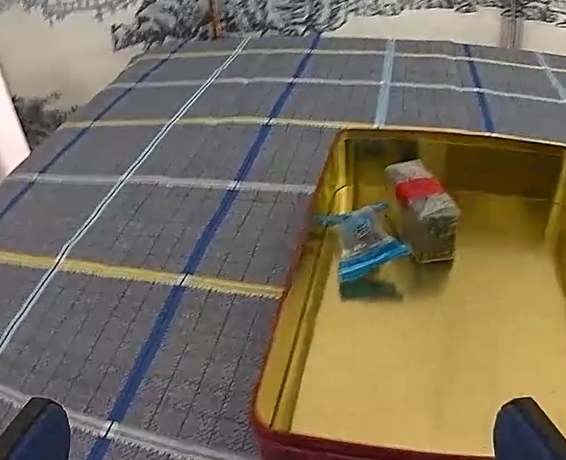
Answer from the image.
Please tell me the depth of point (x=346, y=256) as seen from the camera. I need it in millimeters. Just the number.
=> 300
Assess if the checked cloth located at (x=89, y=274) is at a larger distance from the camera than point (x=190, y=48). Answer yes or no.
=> No
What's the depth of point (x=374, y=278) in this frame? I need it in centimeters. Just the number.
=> 30.1
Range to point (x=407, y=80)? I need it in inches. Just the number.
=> 21.3
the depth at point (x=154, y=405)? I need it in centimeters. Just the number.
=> 24.2
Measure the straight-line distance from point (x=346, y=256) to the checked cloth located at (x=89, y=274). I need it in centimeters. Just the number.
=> 17.4
